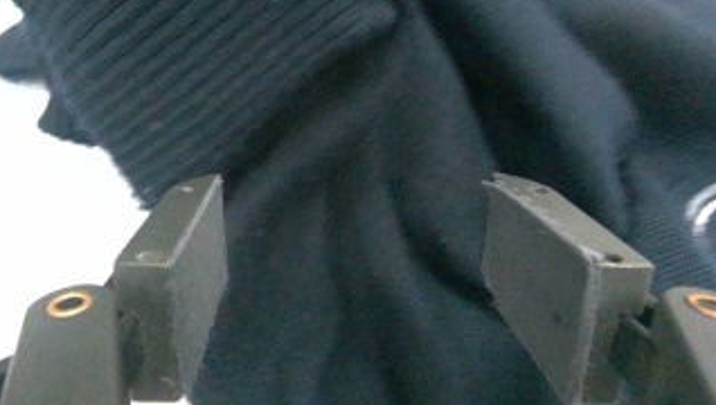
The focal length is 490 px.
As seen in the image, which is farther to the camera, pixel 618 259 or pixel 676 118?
pixel 676 118

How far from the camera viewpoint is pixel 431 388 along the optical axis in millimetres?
149

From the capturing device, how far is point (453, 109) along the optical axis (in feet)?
0.52

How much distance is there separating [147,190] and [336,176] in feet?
0.18

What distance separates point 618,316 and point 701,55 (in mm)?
151

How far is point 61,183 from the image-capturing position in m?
0.17

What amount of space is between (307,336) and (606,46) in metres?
0.15

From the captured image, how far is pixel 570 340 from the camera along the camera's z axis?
78mm

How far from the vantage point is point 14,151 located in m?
0.18

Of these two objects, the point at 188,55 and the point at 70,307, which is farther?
the point at 188,55

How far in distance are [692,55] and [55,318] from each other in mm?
209

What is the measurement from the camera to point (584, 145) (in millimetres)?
158

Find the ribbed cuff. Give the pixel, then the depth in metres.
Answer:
(194, 37), 0.120 metres

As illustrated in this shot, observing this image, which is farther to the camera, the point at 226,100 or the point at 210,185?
the point at 226,100

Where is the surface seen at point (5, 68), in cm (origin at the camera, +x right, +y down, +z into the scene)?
(-15.3, -5.8, 19.5)

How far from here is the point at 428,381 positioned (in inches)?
5.89

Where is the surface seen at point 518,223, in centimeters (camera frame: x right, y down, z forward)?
(2.9, 0.4, 9.3)

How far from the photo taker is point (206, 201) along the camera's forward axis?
88 mm
